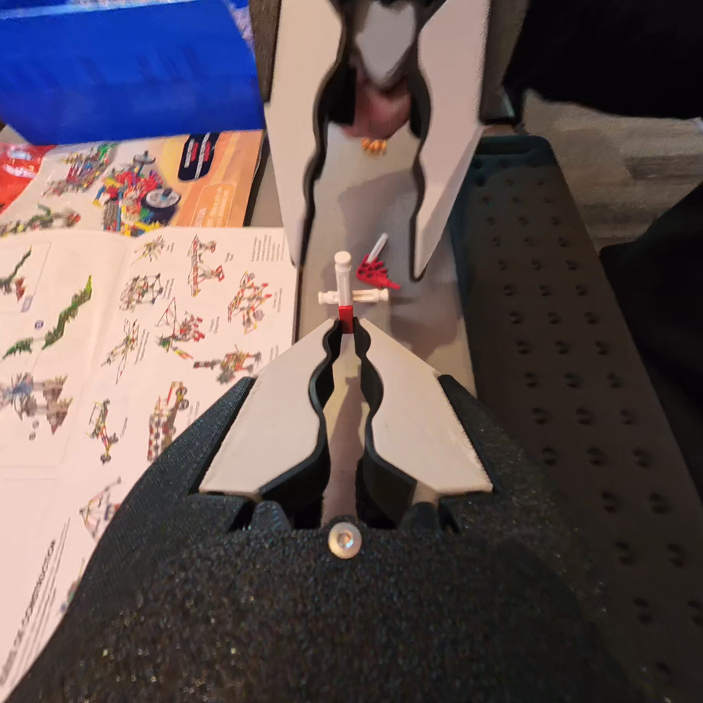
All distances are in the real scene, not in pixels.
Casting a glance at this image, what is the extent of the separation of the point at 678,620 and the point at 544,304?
0.165 metres

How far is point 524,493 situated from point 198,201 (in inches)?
12.27

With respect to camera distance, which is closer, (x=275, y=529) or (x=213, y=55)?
(x=275, y=529)

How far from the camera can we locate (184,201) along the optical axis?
27.0 cm

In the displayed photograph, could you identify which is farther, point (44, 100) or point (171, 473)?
point (44, 100)

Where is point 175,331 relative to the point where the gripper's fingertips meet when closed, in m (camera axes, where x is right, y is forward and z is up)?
(-0.124, 0.057, -0.001)

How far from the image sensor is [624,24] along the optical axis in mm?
193

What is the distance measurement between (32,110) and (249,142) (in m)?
0.227

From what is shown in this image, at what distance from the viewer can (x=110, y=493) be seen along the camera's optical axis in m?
0.170

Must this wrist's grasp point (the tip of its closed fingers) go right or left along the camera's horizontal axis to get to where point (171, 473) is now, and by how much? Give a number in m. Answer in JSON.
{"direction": "left", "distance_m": 0.041}

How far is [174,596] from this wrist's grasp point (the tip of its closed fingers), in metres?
0.122

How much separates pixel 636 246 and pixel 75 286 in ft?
1.504

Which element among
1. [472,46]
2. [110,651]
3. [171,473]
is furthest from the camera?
[472,46]

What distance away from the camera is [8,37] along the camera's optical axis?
9.69 inches

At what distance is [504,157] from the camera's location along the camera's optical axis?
0.844 ft

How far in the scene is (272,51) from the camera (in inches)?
4.57

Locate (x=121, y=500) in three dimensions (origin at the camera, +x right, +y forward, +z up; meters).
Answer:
(-0.131, 0.168, -0.085)

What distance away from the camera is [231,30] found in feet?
0.806

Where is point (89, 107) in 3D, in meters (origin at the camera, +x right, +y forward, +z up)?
(-0.266, 0.299, 0.247)

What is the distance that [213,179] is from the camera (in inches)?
10.78

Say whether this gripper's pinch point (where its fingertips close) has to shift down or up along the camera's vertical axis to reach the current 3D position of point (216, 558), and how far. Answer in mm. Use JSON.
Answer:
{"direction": "down", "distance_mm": 50}

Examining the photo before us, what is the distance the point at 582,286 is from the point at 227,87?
0.358 meters

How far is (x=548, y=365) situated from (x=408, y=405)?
0.465ft

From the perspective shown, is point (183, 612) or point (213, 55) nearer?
point (183, 612)

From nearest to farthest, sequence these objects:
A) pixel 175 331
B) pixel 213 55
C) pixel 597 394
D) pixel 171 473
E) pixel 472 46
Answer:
pixel 171 473 < pixel 472 46 < pixel 597 394 < pixel 175 331 < pixel 213 55

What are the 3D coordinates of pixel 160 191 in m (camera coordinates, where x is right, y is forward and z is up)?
(-0.185, 0.285, 0.155)

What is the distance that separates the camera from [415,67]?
117 mm
